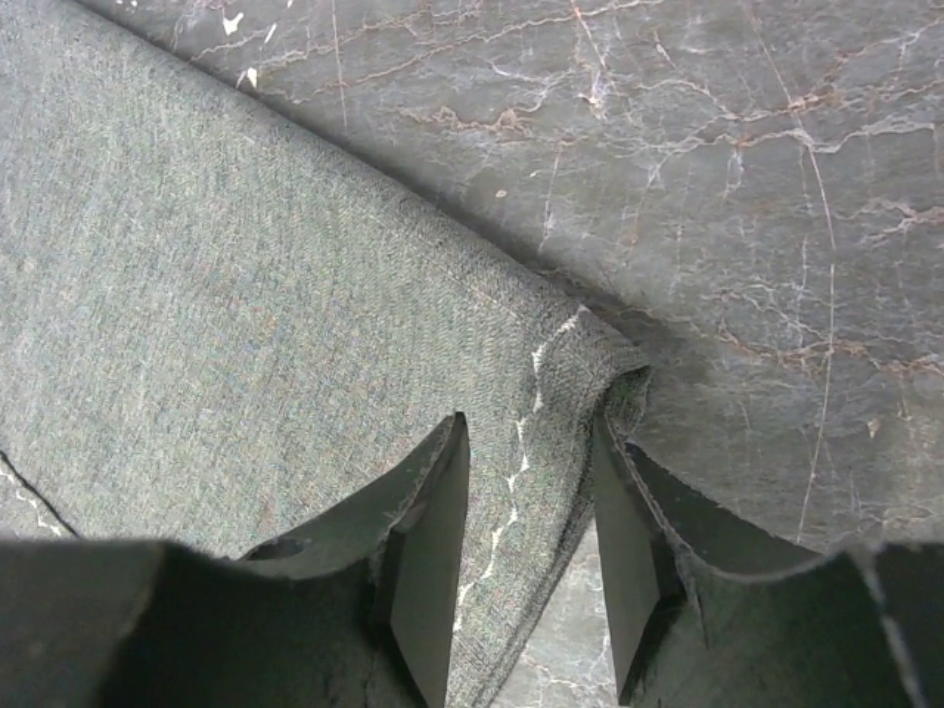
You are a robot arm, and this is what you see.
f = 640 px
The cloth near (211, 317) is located 0.168 meters from the end effector's fingertips.
